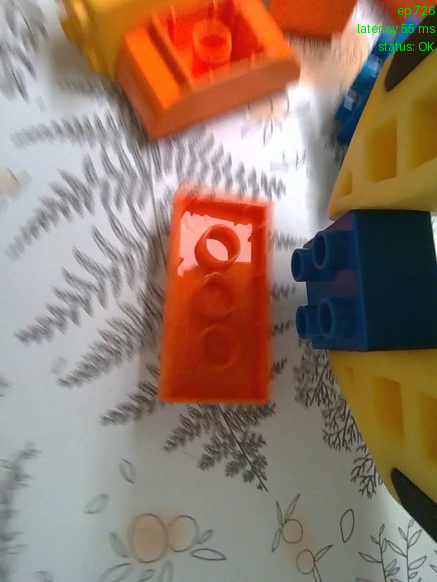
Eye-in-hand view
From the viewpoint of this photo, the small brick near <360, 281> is 7.5 centimetres away.
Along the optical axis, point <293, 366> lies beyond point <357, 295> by 4.3 centimetres.
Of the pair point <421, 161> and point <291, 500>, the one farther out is point <291, 500>.
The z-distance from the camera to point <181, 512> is 10.6 centimetres.
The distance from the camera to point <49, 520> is 10.2 centimetres.
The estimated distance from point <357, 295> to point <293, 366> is 5.0 centimetres.
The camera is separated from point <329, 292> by 9.0 centimetres.
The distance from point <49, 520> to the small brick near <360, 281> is 10.9 centimetres.
